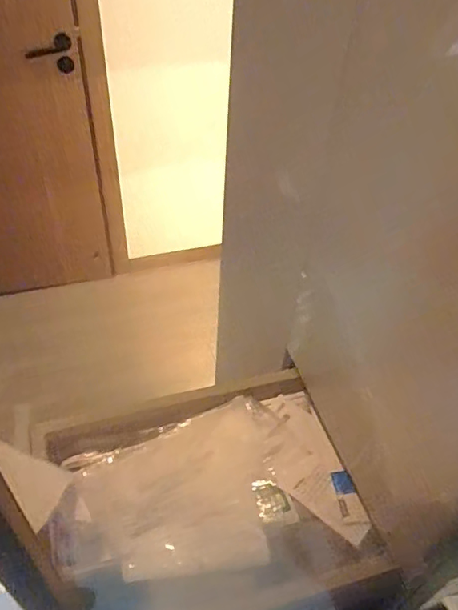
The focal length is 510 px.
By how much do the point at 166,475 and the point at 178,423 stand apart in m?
0.10

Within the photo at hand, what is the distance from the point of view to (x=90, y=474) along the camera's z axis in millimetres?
710

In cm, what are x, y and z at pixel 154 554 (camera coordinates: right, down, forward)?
(-8.9, 29.9, 59.1)

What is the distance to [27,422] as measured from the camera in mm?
713

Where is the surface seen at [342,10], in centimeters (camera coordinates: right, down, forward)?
(18.5, -48.4, 88.1)

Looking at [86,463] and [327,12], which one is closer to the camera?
[86,463]

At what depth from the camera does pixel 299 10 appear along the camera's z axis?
85.2 centimetres

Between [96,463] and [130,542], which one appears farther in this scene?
[96,463]

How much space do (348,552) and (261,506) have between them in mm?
119

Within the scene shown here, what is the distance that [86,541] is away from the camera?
25.03 inches

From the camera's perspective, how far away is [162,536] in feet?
1.99

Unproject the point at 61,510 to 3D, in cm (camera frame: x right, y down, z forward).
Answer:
(-23.3, 28.7, 68.4)

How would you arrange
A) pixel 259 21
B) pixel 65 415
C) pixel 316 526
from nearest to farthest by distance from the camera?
1. pixel 316 526
2. pixel 65 415
3. pixel 259 21

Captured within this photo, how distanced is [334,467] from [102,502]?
0.32 meters

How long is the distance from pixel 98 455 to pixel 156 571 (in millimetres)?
214

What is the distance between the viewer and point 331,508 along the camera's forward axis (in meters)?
0.66

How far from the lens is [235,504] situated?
0.64 meters

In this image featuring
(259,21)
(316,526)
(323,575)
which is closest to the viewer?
(323,575)

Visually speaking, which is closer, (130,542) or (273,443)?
(130,542)

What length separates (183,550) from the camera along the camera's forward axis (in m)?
0.60

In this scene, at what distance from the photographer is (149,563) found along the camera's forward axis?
0.58 meters

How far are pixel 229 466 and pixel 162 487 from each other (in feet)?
0.32

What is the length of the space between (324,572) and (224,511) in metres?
0.14
